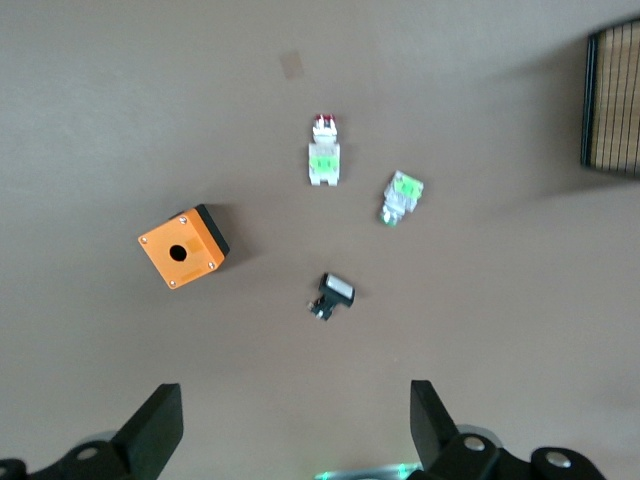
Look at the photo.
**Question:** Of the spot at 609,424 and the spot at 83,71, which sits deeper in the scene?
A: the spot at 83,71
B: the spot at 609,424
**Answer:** B

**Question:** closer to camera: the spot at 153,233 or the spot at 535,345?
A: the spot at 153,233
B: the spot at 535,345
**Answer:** A

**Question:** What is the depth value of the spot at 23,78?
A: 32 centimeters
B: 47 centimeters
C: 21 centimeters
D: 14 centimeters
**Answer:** B

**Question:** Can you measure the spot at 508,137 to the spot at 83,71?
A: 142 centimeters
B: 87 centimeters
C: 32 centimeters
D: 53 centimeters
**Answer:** D

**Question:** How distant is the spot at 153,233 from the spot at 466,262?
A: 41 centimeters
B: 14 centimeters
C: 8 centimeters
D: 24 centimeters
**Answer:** A

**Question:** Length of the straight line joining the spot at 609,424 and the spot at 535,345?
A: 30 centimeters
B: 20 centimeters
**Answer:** B

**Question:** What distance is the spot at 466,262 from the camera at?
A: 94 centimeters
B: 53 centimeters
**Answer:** B

